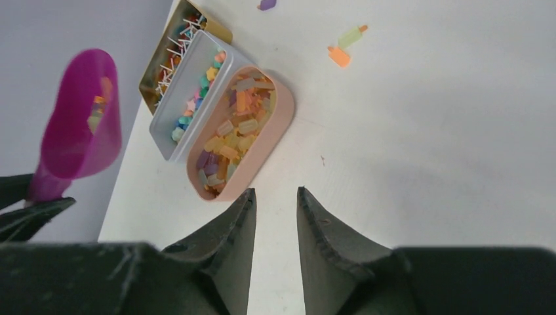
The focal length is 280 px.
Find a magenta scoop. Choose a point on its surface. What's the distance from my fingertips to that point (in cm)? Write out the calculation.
Where the fingertips would meet: at (275, 193), depth ≈ 14.9 cm
Magenta scoop: at (82, 138), depth ≈ 23.1 cm
Forward = object depth − fingertip depth = 23.1 − 14.9 = 8.2 cm
Right of the fingertips ≈ -16.0 cm
Down from the fingertips ≈ -3.6 cm
Total distance = √(forward² + right² + down²) = √(8.2² + (-16.0)² + (-3.6)²) = 18.3 cm
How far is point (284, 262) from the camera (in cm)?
34.7
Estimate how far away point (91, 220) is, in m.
0.714
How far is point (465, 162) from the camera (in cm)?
24.6
